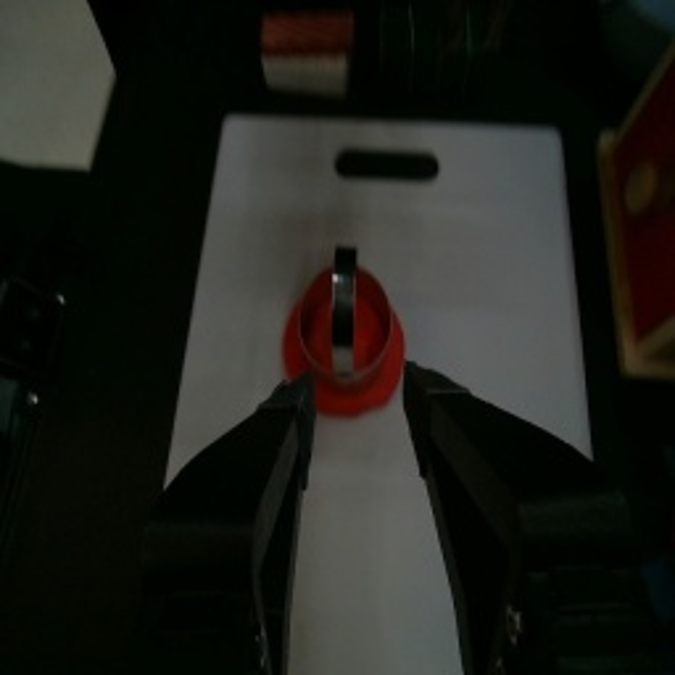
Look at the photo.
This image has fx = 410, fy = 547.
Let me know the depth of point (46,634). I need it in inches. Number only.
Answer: 9.4
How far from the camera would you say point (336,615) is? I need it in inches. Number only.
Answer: 9.1
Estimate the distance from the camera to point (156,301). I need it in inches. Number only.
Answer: 12.5
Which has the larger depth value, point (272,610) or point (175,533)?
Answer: point (272,610)
